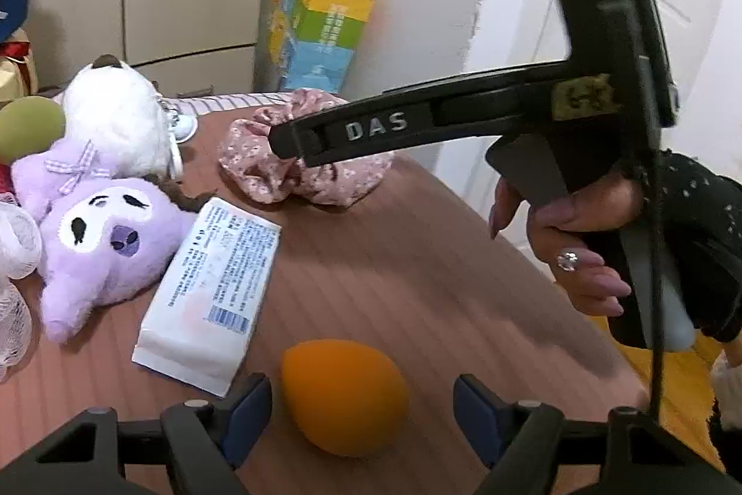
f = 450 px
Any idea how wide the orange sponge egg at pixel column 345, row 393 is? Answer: I'd estimate 4.5 centimeters.
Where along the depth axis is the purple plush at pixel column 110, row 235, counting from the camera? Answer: Its depth is about 17.5 centimeters.
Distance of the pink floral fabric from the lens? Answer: The pink floral fabric sits about 24.2 centimeters away.
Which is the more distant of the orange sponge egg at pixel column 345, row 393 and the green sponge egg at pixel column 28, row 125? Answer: The green sponge egg is farther.
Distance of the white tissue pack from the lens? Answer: Roughly 15.8 centimeters.
